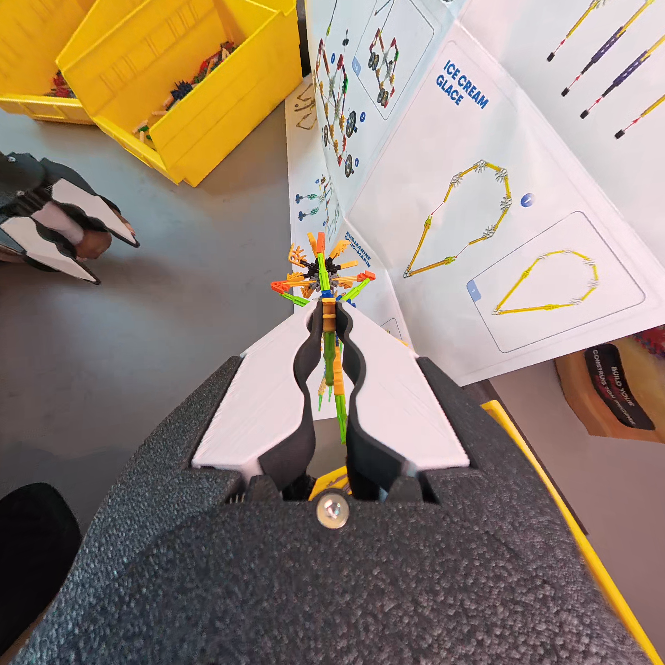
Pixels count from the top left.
Question: What distance is pixel (173, 73) from the camera at?
Answer: 48.2cm

Question: When you look at this photo, can you tell me which of the two, pixel (293, 473) or pixel (353, 161), is positioned farther away from the camera that took it?
Answer: pixel (353, 161)

Question: What depth does the camera see pixel (629, 462) at?
Answer: 27.0cm

Question: Depth of pixel (108, 410) from the viewer?
Answer: 35.4cm

Question: dist pixel (293, 473) to pixel (173, 73)?
Answer: 68.6cm

Question: how far away is pixel (63, 393) from pixel (108, 410)
Answer: 7.4cm

